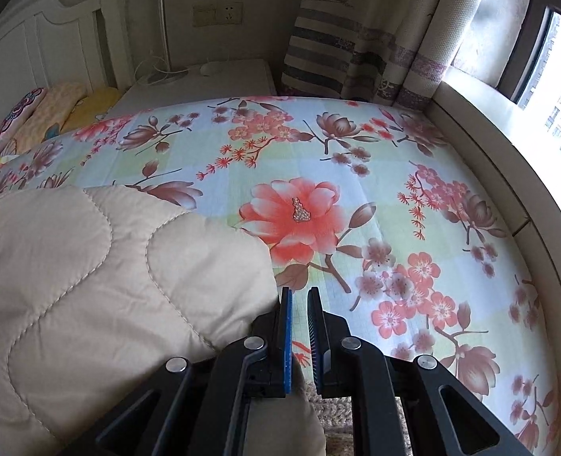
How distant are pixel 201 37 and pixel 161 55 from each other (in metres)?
0.160

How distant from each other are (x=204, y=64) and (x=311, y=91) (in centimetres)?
45.9

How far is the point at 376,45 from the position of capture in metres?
0.379

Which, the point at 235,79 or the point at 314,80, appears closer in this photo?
the point at 314,80

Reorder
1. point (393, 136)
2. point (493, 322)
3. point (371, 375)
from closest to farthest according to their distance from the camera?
1. point (371, 375)
2. point (493, 322)
3. point (393, 136)

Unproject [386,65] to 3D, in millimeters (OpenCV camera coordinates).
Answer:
(195, -309, 357)

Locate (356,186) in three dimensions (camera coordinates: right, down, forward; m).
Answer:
(0.079, -0.044, 0.248)

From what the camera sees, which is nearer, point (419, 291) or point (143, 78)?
point (419, 291)

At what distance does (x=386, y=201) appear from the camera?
23.8 centimetres

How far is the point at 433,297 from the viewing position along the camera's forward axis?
0.178 meters

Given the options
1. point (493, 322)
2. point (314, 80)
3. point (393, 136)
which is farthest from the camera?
point (314, 80)

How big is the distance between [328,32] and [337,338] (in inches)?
26.41

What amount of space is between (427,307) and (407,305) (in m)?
0.020

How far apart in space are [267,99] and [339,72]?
30.0 cm

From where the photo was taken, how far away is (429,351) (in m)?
0.152

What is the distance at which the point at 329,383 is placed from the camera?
2.50 inches

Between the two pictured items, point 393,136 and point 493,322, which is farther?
point 393,136

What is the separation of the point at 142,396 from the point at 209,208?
184 mm

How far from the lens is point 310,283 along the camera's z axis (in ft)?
0.600

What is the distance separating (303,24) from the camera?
491 millimetres

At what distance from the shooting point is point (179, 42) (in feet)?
2.118

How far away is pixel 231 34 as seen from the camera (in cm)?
66.9

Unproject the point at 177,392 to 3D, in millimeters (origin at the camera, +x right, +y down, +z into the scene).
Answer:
(-30, 47, 55)
